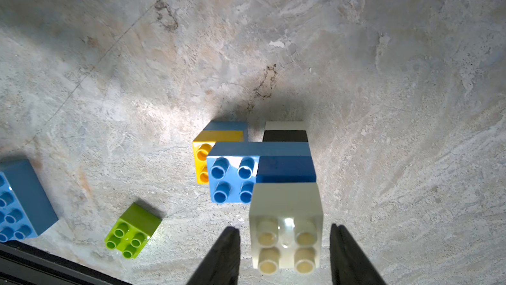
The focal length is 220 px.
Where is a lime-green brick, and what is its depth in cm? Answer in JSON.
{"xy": [130, 234], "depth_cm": 20.0}
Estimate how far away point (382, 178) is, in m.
0.213
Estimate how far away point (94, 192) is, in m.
0.206
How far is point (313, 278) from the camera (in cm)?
25.1
